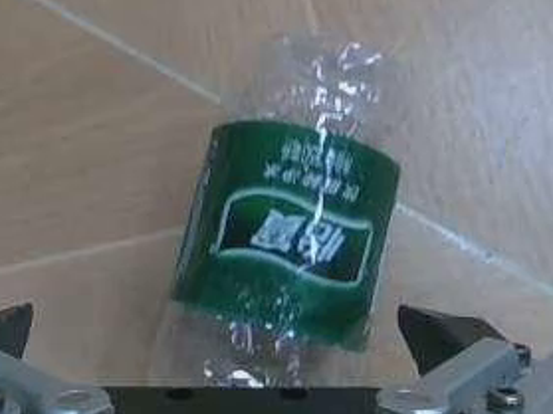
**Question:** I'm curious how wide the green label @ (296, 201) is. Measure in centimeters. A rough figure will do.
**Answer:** 5 cm

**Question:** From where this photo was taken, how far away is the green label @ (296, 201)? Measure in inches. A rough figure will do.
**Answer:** 8 in

